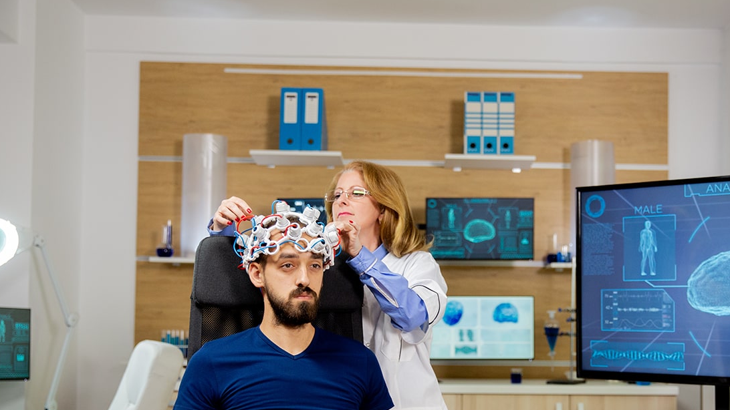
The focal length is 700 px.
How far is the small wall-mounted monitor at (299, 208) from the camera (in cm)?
378.3
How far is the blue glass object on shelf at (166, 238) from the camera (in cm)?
372.9
